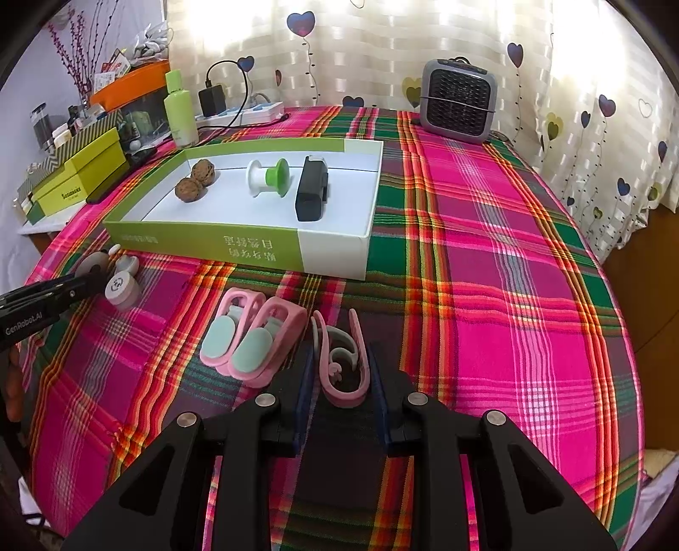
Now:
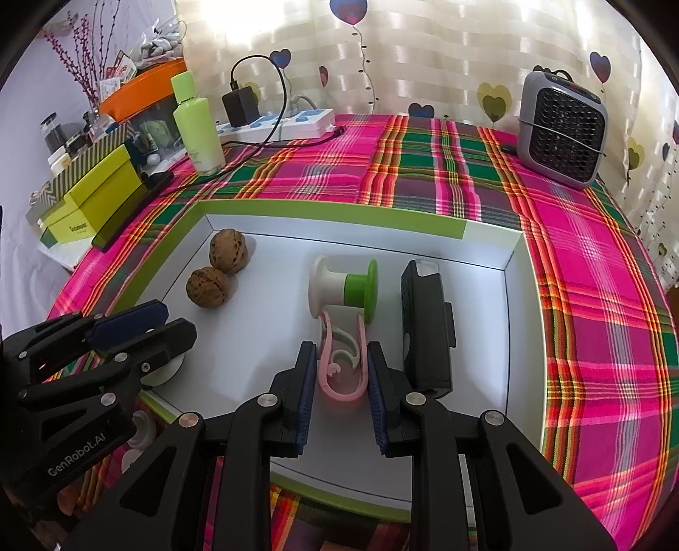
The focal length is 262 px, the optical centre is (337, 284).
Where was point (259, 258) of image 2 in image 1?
[221, 181]
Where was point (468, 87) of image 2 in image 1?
[394, 82]
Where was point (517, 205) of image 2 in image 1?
[406, 148]
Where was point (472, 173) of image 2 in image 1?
[377, 134]
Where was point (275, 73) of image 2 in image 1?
[240, 75]
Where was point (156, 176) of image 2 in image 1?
[142, 152]
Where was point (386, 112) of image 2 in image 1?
[325, 104]
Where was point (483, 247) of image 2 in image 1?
[361, 155]
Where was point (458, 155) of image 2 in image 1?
[371, 126]
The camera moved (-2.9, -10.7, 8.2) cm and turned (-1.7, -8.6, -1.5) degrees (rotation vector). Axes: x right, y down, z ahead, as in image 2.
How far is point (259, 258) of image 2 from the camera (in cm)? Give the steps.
Match in image 1: (221, 181)
Lens distortion: too large to triangulate
Estimated depth ≈ 18.1 cm
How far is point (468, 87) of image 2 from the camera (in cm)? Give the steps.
Match in image 1: (394, 82)
Lens distortion: too large to triangulate
Estimated depth ≈ 30.6 cm
